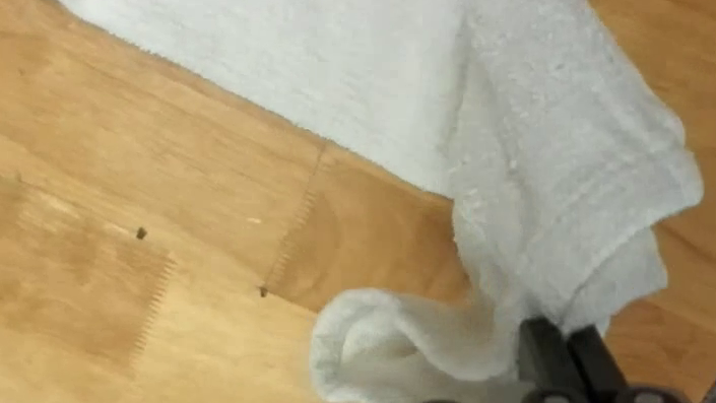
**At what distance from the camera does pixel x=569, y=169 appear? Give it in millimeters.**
171 mm

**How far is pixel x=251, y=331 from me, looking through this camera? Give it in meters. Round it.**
0.38 m

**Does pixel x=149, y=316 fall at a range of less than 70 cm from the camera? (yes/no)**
Yes

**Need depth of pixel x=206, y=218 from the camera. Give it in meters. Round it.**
0.37 m

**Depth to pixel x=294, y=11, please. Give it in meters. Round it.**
0.34 m

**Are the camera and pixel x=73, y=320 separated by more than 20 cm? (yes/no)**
Yes

